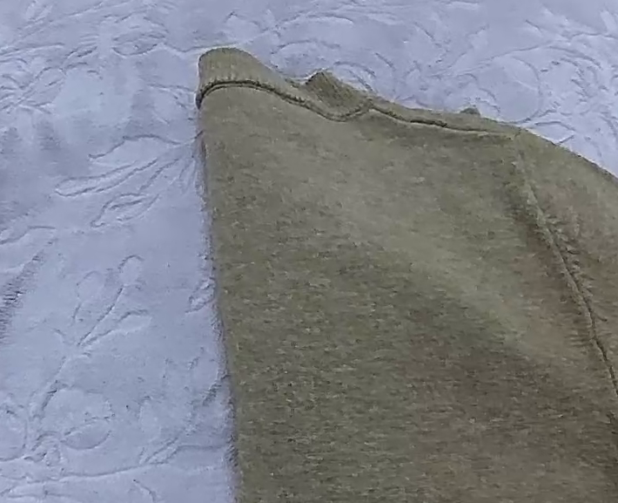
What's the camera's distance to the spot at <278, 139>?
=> 228 mm
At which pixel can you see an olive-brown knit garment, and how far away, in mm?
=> <428, 389>, 194 mm
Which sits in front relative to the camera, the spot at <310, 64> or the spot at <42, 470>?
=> The spot at <42, 470>
